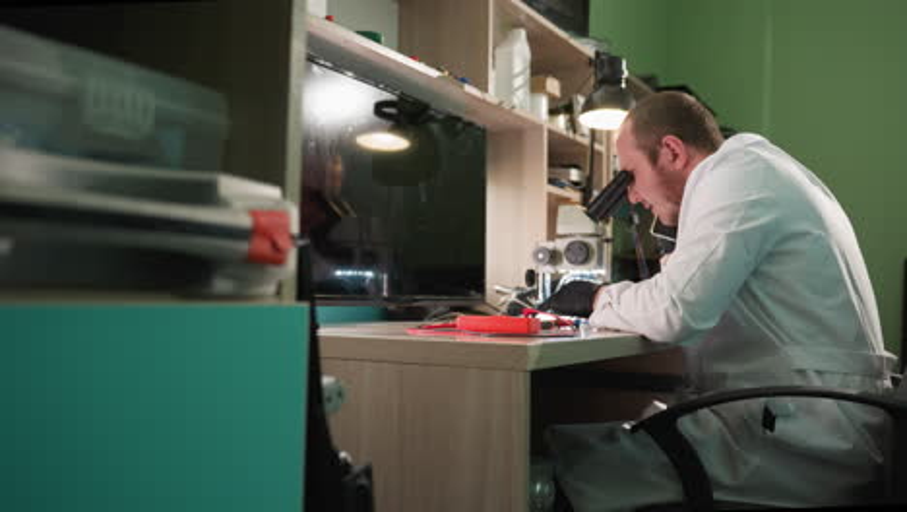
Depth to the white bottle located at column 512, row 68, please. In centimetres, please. Looks like 309.1 cm.
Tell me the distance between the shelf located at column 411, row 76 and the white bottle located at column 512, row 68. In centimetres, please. About 52.4 cm.
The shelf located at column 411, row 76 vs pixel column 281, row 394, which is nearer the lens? Pixel column 281, row 394 is nearer the lens.
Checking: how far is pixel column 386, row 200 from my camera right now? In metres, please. Depth: 2.540 m.
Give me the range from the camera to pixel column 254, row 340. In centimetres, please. 141.9 cm, roughly.
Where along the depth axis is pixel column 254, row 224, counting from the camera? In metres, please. 1.394 m from the camera.
